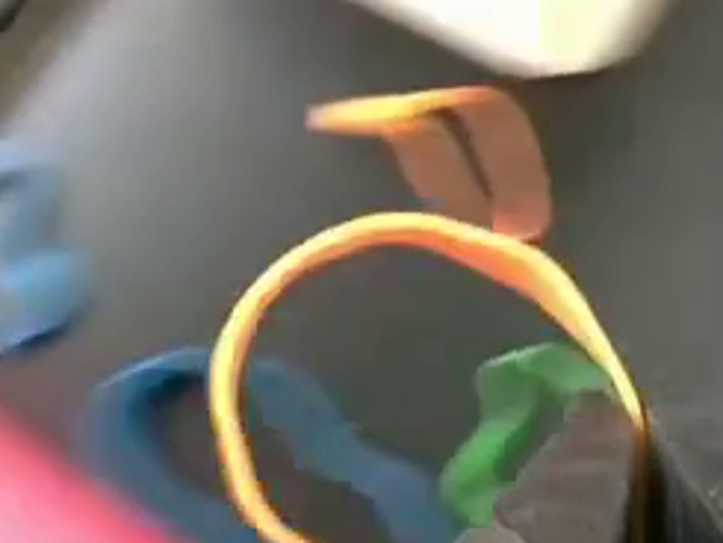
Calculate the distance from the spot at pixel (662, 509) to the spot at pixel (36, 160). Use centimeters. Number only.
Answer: 28.9
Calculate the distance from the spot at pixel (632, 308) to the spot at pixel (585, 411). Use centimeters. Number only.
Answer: 18.3
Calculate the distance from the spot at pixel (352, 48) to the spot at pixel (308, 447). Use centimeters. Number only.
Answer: 12.8
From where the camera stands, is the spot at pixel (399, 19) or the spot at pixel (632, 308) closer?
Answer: spot at pixel (632, 308)
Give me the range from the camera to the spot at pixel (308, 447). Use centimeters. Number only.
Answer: 28.3
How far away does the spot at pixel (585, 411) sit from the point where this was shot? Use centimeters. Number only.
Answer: 9.5
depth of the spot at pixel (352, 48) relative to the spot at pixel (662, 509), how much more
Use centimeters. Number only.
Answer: 23.3
